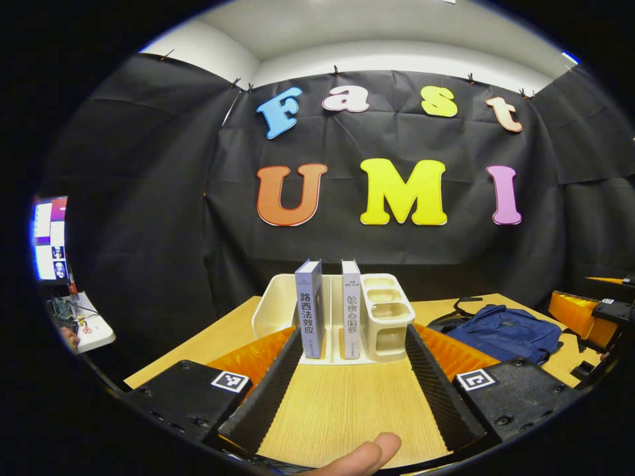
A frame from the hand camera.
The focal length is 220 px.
Q1. Which object has the greater depth, the cream bookshelf at 275,311 or the grey-blue book at 310,307?
A1. It would be the cream bookshelf.

Q2. So how far away from us is the white book at 351,307 in this picture (cm)?
A2. Looks like 38.3 cm.

Q3. What's the depth to point 284,232 (cm)?
A3. It's roughly 84.2 cm from the lens.

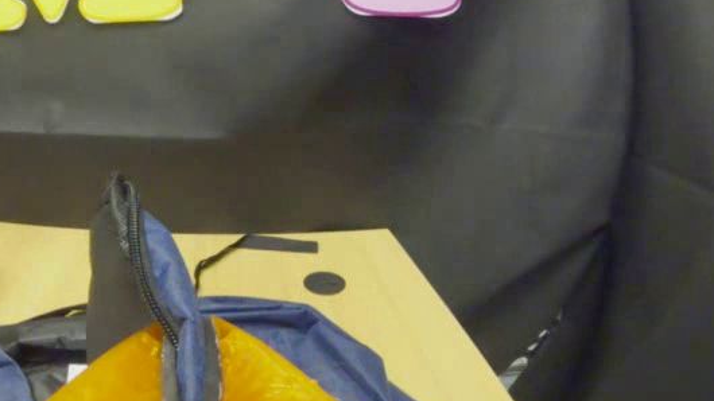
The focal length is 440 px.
Q4. Which object has the greater depth, the cloth at 274,109 or point 406,253?
A4. It would be point 406,253.

Q5. So how far away from us is point 337,117 in this picture (cm)?
A5. Looks like 60.5 cm.

Q6. What's the depth to point 204,272 (cm)?
A6. It's roughly 58.1 cm from the lens.

